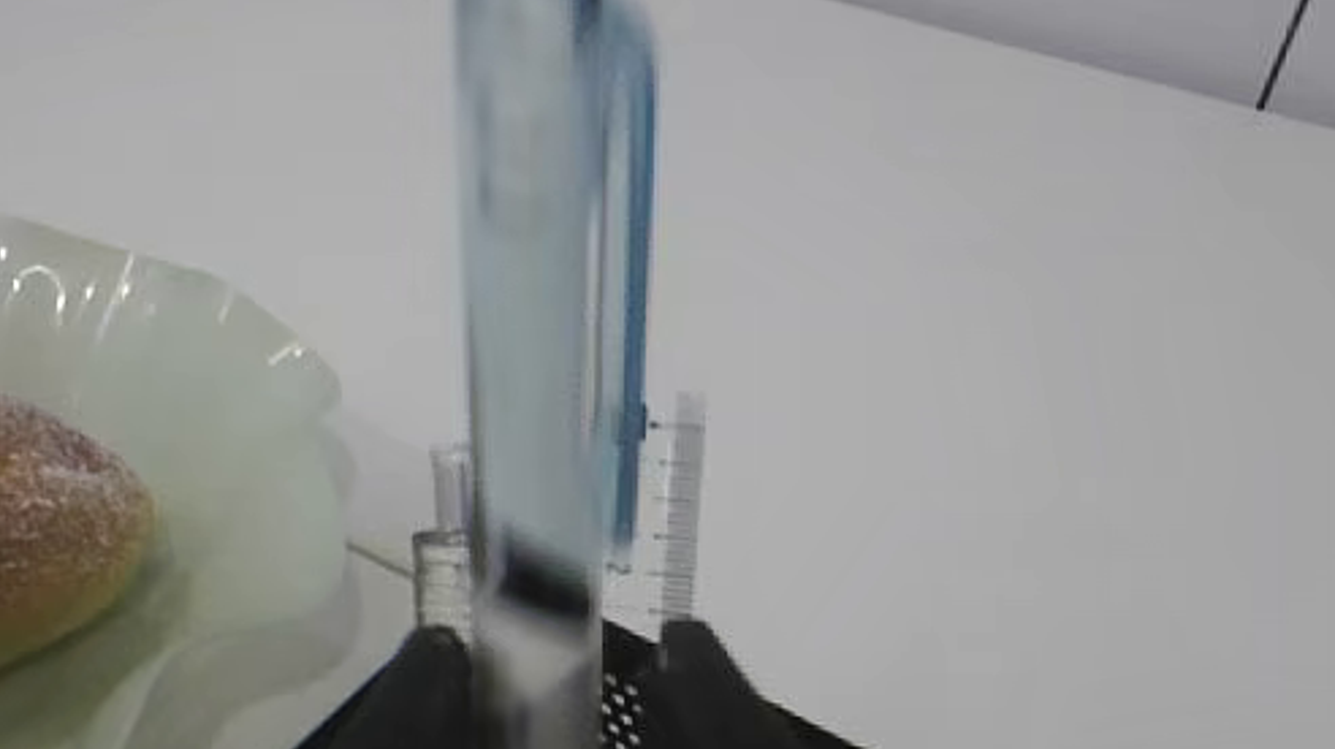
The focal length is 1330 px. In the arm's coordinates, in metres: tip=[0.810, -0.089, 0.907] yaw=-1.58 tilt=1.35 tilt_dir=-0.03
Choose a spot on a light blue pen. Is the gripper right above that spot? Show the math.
Light blue pen: pixel (554, 74)
Going straight down, the gripper lands at: (551, 661)
Error right in the image: about -0.006 m
Error up in the image: about 0.009 m
Image right, in the arm's axes = (cos(yaw), sin(yaw)) = (cos(-1.58), sin(-1.58)) = (-0.009, -1.000)
Image up, in the arm's axes = (-sin(yaw), cos(yaw)) = (1.000, -0.009)
Move = error right * image right + error up * image up = -0.006 * (-0.009, -1.000) + 0.009 * (1.000, -0.009) = (0.009, 0.006) m
New position = tip + move = (0.810, -0.089) + (0.009, 0.006) = (0.819, -0.083) m
Distance to move = sqrt(0.009^2 + 0.006^2) = 0.011 m
Lined up (within 0.02 m)? 0.011 < 0.02, so yes
